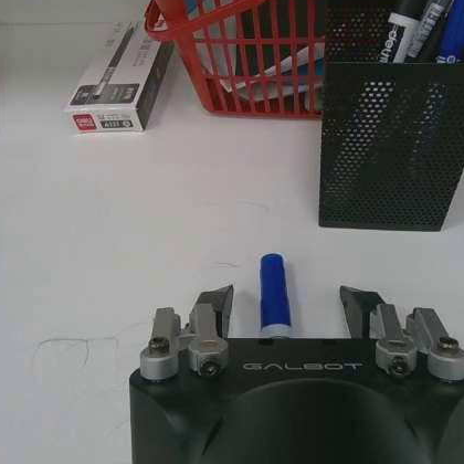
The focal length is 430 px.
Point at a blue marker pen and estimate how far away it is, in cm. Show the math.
Position in the image: (272, 290)
Edges: (260, 296), (287, 294)
Size in the image = √((287 − 260)² + (296 − 294)²) = 27 px
Physical size ≈ 1.4 cm
Distance = focal length × physical size / size in the image = 430 × 1.4 / 27 = 22.3 cm
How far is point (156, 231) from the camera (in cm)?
26.9
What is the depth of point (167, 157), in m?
0.314
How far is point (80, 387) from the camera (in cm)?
20.8
